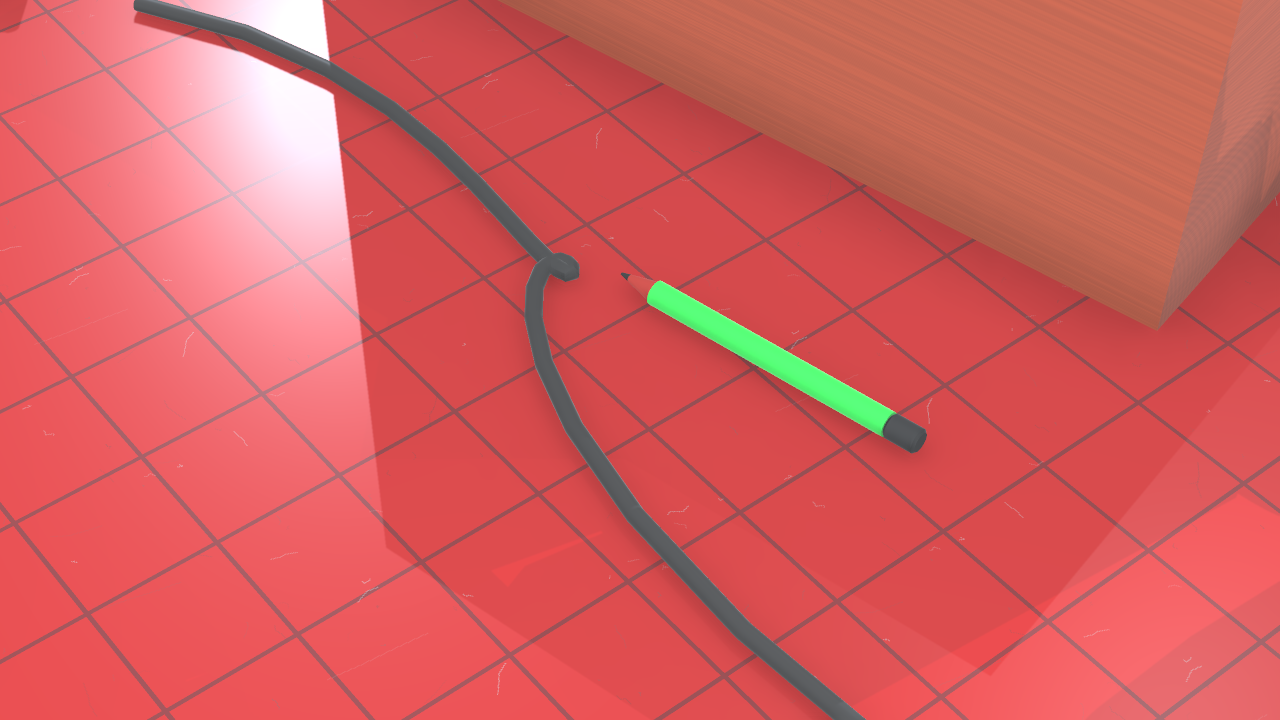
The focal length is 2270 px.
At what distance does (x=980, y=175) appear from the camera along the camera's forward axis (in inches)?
31.34

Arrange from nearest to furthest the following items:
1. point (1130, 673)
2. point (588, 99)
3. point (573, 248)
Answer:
1. point (1130, 673)
2. point (573, 248)
3. point (588, 99)

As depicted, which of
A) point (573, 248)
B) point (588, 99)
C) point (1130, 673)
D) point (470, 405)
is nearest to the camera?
point (1130, 673)

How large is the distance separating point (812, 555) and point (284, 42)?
1.025ft

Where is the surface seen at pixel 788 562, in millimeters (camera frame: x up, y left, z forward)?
(-63, -46, 709)

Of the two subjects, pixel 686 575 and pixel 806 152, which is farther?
pixel 806 152

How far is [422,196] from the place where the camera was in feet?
2.709

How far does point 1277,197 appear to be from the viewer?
32.91 inches

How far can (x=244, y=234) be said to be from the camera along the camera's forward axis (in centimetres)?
80.9

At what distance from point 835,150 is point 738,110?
0.144 feet

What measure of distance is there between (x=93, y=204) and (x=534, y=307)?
0.170 metres

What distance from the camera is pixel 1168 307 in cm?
78.3

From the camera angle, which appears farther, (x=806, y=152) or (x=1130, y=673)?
(x=806, y=152)

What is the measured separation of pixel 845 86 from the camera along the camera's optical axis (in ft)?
2.667

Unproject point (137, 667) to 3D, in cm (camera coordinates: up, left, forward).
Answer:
(-9.1, 14.9, 67.5)

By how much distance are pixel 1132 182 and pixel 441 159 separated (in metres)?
0.250

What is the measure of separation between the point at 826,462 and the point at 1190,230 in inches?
5.77

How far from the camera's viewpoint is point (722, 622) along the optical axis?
68.9 cm

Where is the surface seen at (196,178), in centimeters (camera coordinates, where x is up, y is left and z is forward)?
(6.6, 16.2, 83.0)

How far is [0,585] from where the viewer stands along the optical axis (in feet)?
2.283

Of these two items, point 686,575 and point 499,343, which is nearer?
point 686,575

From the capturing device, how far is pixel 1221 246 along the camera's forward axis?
2.639 feet

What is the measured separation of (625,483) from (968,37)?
190 millimetres
